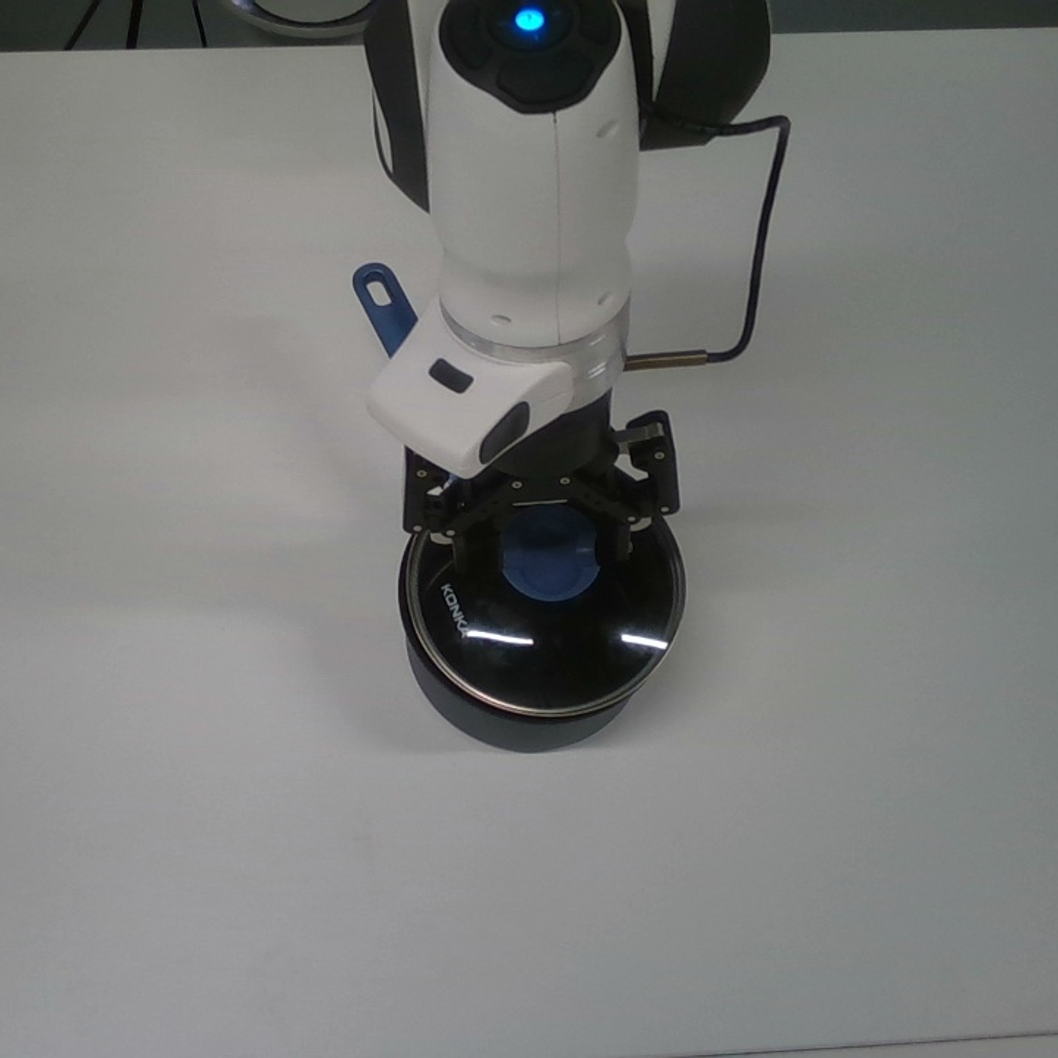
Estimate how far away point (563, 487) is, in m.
0.682
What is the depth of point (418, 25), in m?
0.547
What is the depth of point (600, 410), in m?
0.628
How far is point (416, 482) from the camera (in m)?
0.688
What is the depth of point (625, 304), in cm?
57.6
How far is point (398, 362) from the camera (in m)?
0.592
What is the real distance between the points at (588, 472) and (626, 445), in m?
0.024
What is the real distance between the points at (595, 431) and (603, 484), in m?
0.080
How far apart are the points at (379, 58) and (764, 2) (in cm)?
17.1
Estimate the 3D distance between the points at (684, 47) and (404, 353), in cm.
17.7
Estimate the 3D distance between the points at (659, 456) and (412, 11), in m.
0.252
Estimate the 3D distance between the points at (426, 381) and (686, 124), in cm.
16.6
